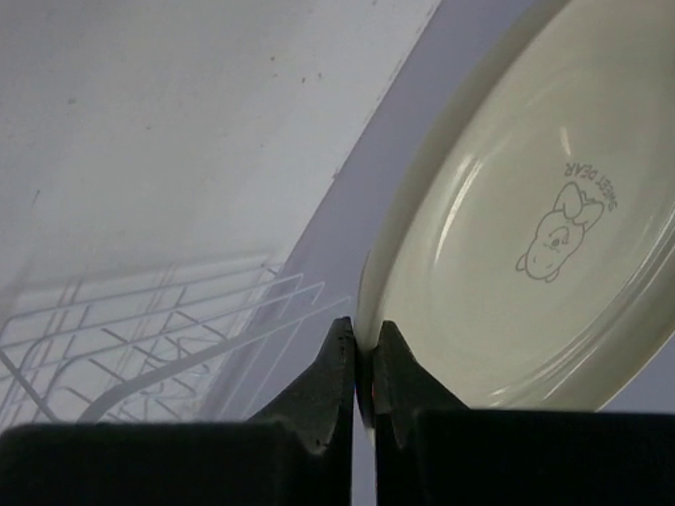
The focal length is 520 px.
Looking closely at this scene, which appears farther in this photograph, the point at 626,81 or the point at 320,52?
the point at 320,52

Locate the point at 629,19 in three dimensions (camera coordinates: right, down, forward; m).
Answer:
(0.080, -0.064, 0.137)

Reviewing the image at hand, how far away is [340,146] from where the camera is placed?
64.0 cm

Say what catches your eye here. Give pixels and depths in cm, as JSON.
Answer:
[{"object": "plate", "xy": [574, 227], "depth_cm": 18.2}]

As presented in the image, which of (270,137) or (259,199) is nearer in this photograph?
(270,137)

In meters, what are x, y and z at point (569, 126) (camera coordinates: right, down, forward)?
(0.071, -0.038, 0.154)

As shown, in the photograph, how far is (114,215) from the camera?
1.226 feet

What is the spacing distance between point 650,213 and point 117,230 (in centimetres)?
34.0

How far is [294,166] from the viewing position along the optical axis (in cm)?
56.6

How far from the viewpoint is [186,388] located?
69.7 centimetres

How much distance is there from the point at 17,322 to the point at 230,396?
450mm

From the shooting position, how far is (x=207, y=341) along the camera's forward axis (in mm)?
660

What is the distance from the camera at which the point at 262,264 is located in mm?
658

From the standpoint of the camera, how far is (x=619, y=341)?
0.226 m

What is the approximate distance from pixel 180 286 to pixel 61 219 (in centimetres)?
18.9

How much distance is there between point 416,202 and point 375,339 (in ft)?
0.107

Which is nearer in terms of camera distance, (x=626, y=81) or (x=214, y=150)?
(x=626, y=81)

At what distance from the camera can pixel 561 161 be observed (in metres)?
0.160
